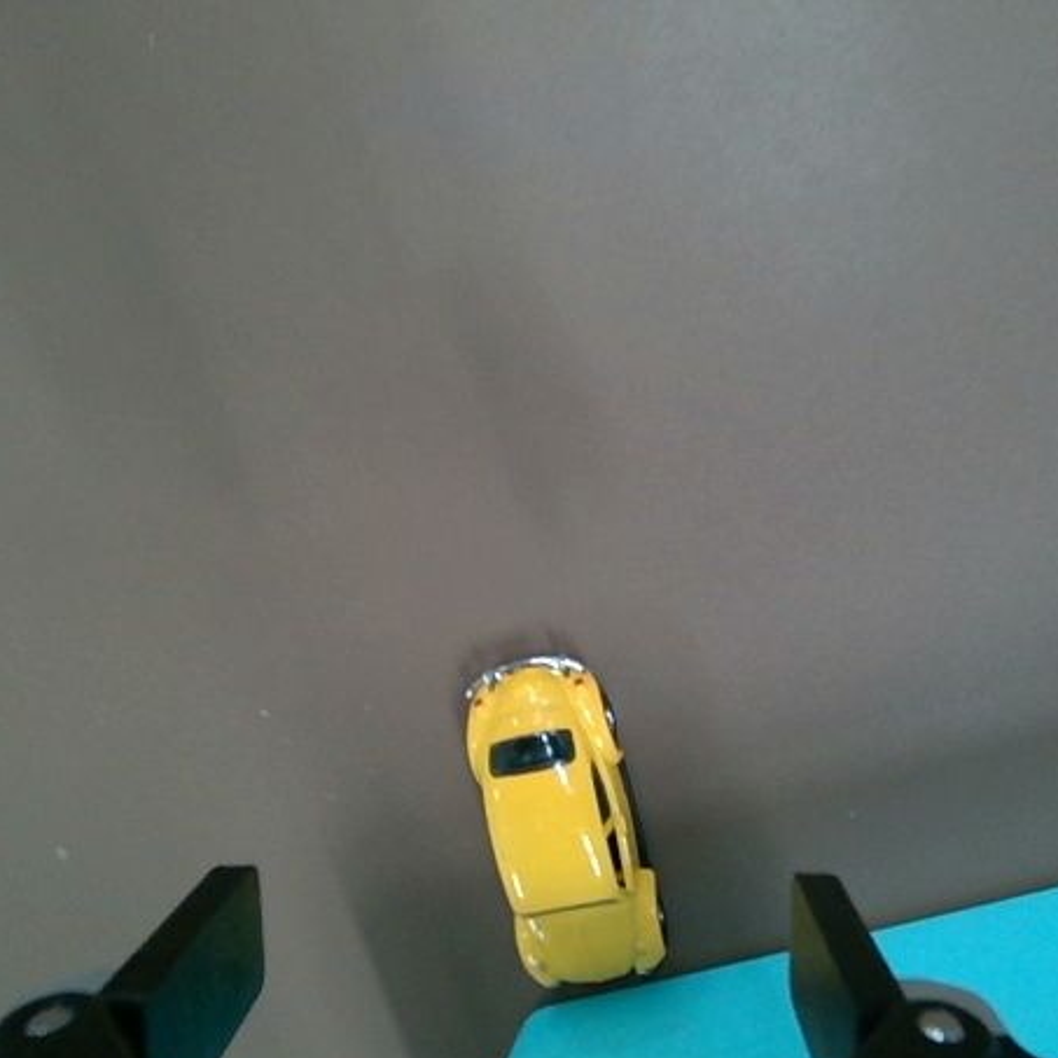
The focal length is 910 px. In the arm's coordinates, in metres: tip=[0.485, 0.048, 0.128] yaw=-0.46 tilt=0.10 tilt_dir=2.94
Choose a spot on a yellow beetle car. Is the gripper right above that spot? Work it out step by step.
Yellow beetle car: pixel (545, 748)
Going straight down, the gripper lands at: (591, 707)
Offset right in the picture ~ -0.013 m
Offset up in the picture ~ -0.009 m
Picture right, in the arm's axes = (cos(yaw), sin(yaw)) = (cos(-0.46), sin(-0.46)) = (0.896, -0.444)
Picture up, in the arm's axes = (-sin(yaw), cos(yaw)) = (0.444, 0.896)
Move = offset right * picture right + offset up * picture up = -0.013 * (0.896, -0.444) + (-0.009) * (0.444, 0.896) = (-0.016, -0.002) m
Target = tip + move = (0.485, 0.048) + (-0.016, -0.002) = (0.469, 0.046) m
Distance to move = sqrt((-0.016)**2 + (-0.002)**2) = 0.016 m
Lined up (within 0.02 m)? 0.016 < 0.02, so yes
